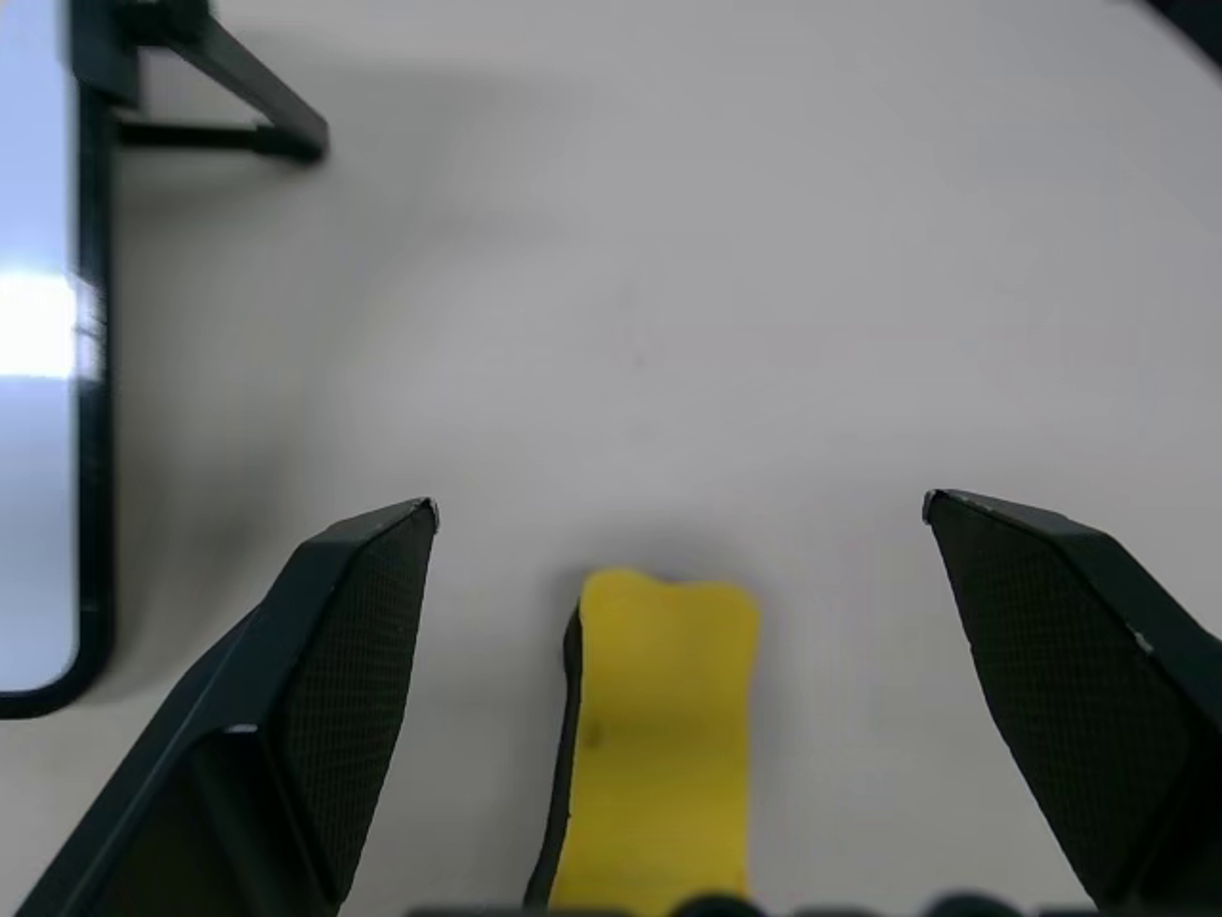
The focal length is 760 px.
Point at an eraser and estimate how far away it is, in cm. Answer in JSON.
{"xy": [659, 734], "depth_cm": 13.5}
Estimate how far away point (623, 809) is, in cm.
12.8
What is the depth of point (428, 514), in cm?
10.2
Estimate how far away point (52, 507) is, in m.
0.118
